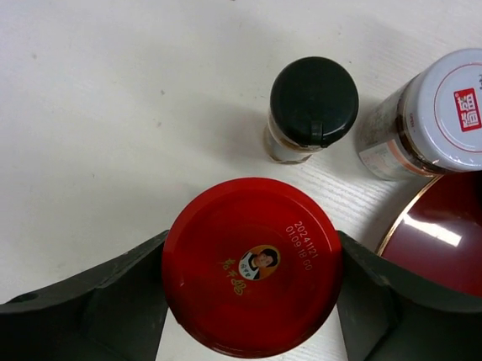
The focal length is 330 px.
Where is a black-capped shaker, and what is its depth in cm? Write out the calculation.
Position in the image: (313, 100)
Endpoints: (269, 105), (355, 117)
Size in the image = sqrt((355 - 269)^2 + (117 - 105)^2) = 87 px
Actual size ≈ 4.0 cm
Depth = focal length * actual size / size in the image = 330 * 4.0 / 87 = 15.2 cm
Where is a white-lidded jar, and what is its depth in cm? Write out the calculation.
Position in the image: (471, 109)
Endpoints: (437, 61), (450, 171)
Size in the image = sqrt((450 - 437)^2 + (171 - 61)^2) = 111 px
Actual size ≈ 5.5 cm
Depth = focal length * actual size / size in the image = 330 * 5.5 / 111 = 16.4 cm
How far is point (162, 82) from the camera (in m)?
0.247
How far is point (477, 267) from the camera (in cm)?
25.7
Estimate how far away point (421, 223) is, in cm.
25.4
